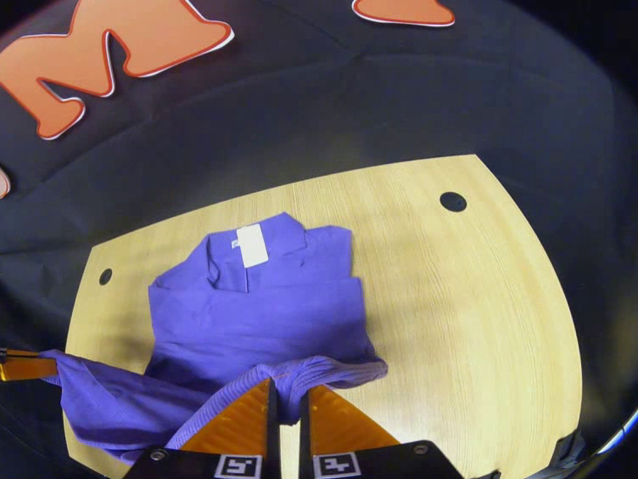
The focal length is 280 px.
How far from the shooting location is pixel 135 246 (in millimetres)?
590

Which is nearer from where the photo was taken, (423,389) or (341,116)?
(423,389)

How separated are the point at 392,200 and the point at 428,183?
0.340 feet

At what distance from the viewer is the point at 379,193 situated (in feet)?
1.791

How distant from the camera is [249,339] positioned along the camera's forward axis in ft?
1.184

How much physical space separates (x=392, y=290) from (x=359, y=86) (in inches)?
14.56

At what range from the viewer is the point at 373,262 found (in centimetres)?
44.8

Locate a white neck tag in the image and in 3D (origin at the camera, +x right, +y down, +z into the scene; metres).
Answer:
(250, 245), at (-0.129, 0.011, 0.502)

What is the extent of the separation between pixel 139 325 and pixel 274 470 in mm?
531

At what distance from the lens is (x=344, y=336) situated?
13.89 inches

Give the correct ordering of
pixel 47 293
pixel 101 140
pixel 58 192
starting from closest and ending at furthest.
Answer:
pixel 101 140, pixel 58 192, pixel 47 293

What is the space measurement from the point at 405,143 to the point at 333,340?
44.8 cm

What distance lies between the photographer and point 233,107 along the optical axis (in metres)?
0.361

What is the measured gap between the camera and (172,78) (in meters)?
0.272

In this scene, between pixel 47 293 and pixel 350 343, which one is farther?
pixel 47 293

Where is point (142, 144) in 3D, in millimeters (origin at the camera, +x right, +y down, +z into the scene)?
(-290, -198, 369)

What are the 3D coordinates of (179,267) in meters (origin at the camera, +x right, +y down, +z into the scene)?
(-0.280, 0.060, 0.493)

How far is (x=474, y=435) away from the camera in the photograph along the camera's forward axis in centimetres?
23.0

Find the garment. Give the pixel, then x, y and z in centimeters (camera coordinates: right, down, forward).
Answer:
(261,314), at (-8.6, 12.9, 39.0)
